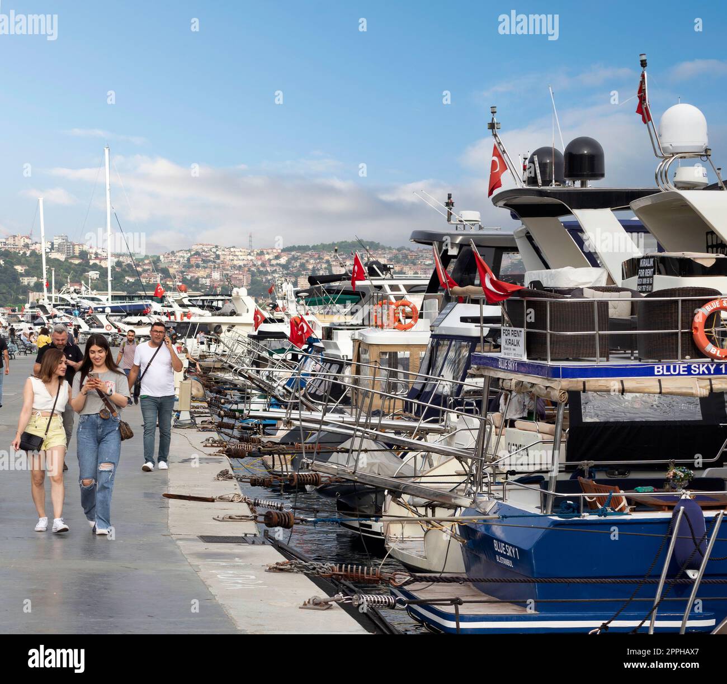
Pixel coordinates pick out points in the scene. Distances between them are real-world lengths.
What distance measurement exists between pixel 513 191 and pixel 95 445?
297 inches

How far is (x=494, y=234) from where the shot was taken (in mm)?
19688

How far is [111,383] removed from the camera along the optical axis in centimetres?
920

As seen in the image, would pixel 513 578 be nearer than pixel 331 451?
Yes

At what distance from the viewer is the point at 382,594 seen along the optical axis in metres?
8.38

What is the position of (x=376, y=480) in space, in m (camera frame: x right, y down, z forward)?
(0.12, 1.33, 9.16)

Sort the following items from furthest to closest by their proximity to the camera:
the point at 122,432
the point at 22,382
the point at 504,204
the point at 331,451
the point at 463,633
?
the point at 22,382
the point at 504,204
the point at 331,451
the point at 122,432
the point at 463,633

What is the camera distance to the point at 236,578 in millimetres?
8117

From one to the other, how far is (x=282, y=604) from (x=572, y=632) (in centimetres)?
241

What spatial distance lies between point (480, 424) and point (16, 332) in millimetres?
68799

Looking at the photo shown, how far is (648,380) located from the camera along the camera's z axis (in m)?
8.18

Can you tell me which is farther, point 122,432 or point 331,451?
point 331,451

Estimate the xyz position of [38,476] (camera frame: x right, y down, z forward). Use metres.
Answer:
(-3.12, 1.29, 9.23)

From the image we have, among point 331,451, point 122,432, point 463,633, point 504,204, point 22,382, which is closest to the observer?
point 463,633

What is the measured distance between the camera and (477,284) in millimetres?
19141

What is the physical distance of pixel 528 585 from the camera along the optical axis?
26.1 feet

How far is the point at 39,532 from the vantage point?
30.9ft

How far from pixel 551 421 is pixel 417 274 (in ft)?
85.4

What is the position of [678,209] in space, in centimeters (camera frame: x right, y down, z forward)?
(351, -148, 1072)

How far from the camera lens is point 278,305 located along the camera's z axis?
51188 millimetres

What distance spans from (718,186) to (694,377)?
19.3 ft

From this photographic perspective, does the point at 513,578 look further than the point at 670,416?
No

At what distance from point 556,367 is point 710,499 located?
187 cm
